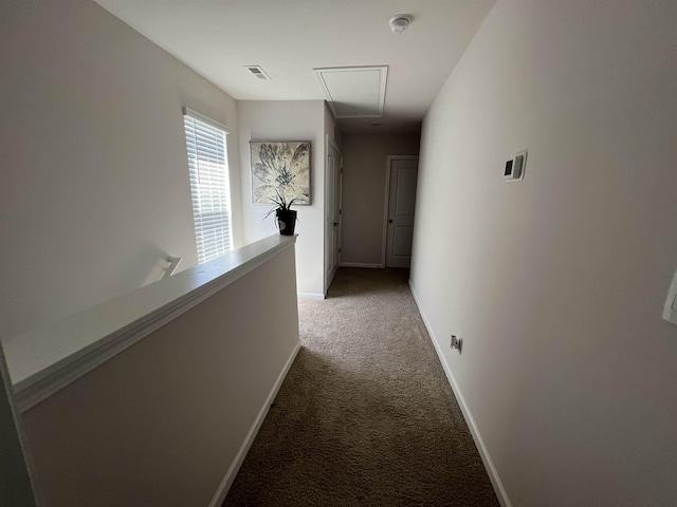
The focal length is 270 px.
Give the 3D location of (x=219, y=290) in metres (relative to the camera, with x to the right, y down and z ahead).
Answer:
(-0.50, 0.16, 1.13)

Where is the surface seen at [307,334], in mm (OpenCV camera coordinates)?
(-308, 798, 2666)

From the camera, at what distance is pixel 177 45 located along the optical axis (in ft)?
6.59

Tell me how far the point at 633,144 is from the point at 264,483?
71.9 inches

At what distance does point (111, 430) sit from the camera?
657mm

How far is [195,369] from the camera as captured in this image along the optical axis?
3.24 feet

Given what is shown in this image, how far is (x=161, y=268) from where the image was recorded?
2154 millimetres

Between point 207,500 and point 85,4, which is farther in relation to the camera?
point 85,4

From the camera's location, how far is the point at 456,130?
6.93 feet

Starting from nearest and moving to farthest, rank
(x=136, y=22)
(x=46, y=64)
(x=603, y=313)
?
1. (x=603, y=313)
2. (x=46, y=64)
3. (x=136, y=22)

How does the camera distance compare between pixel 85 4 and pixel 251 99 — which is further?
pixel 251 99

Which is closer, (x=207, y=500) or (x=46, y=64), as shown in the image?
(x=207, y=500)

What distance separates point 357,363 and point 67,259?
197cm

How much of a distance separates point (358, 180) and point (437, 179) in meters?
2.33

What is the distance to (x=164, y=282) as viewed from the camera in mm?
994

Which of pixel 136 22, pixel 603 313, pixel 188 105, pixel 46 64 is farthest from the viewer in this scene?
pixel 188 105

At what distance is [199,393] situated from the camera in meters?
1.01

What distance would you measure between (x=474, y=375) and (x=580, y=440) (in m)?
0.80

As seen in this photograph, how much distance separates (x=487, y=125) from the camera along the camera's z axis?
153 centimetres

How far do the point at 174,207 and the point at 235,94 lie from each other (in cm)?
159

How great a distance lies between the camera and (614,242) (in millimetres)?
695

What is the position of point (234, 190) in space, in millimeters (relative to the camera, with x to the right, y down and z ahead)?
(-1243, -751, 3227)

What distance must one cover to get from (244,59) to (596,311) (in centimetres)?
268
